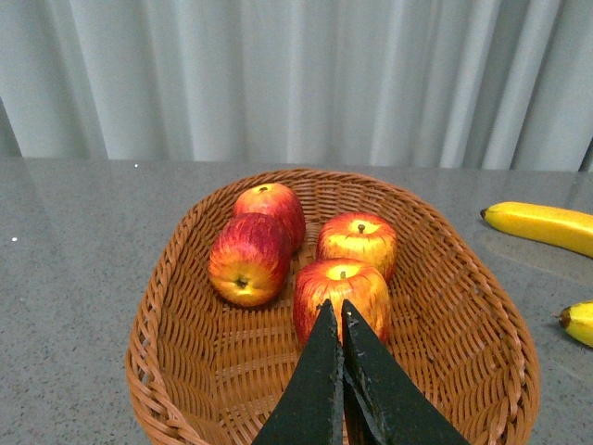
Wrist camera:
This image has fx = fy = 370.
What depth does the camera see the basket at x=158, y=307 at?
23.3 cm or so.
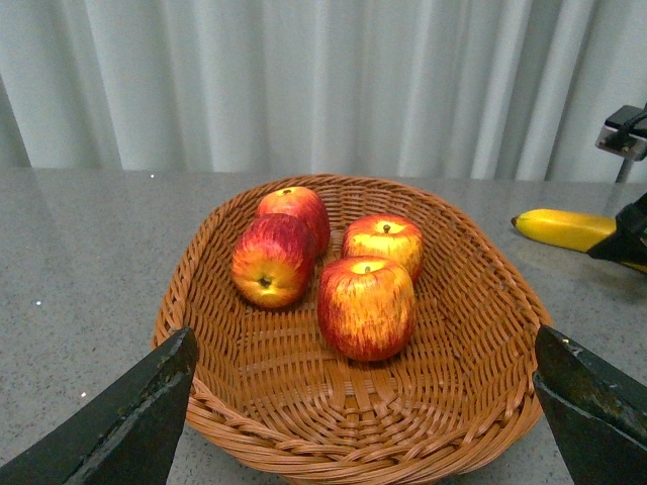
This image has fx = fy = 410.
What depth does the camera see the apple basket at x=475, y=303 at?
29.8 cm or so.
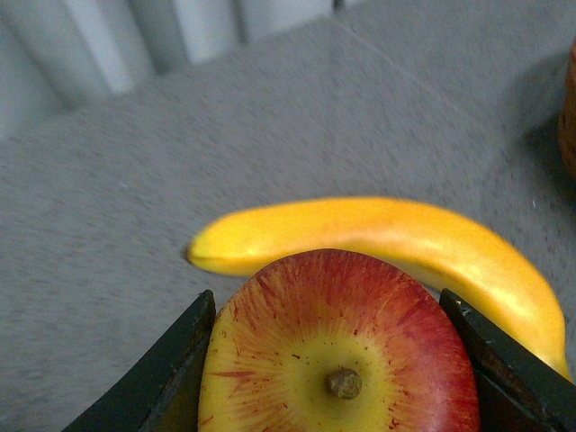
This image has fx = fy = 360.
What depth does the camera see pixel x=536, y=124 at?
26.7 cm or so.
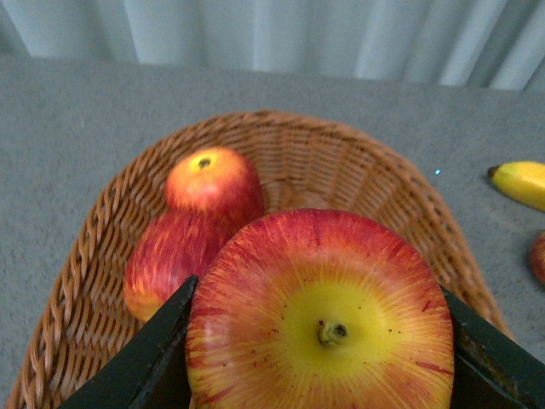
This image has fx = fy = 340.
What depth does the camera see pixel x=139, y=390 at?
5.9 cm or so.
